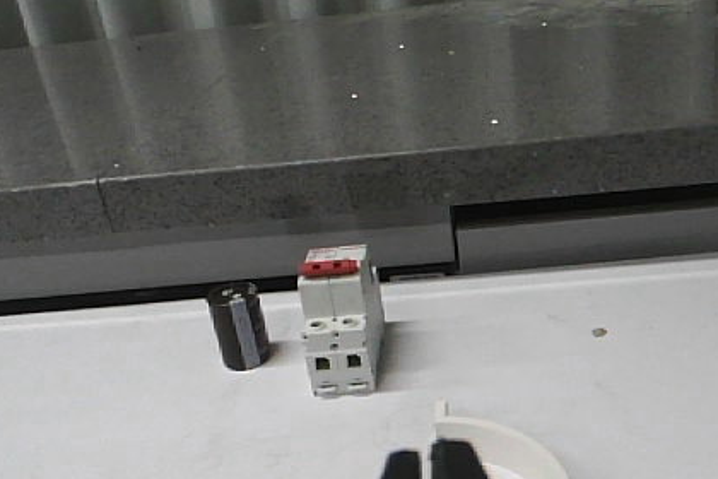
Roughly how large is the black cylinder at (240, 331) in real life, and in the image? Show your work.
True size: about 5.2 cm
Edges: (229, 284), (249, 369)
Size in the image = sqrt((249 - 229)^2 + (369 - 284)^2) = 87 px
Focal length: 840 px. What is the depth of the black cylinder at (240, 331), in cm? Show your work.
Distance = focal length * true size / size in the image = 840 * 5.2 / 87 = 50.2 cm
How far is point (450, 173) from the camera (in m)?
0.544
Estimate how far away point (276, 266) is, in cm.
59.8
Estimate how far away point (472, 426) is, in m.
0.403
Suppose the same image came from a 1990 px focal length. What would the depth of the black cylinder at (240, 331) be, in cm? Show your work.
Distance = focal length * true size / size in the image = 1990 * 5.2 / 87 = 118.9 cm
